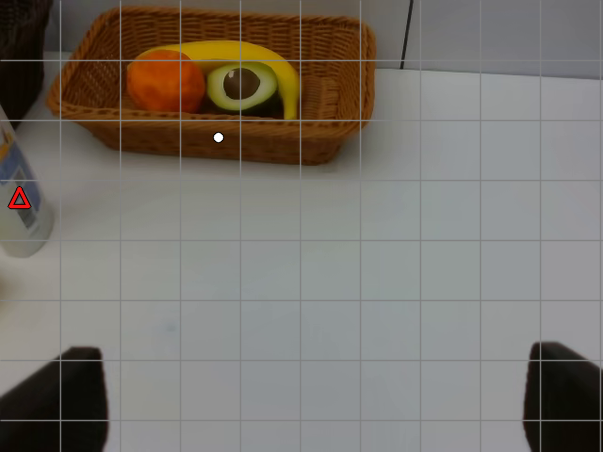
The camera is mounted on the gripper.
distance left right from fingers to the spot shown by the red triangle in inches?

left by 8.8 inches

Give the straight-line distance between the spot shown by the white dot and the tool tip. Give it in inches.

16.8 inches

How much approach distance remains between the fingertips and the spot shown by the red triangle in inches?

12.9 inches

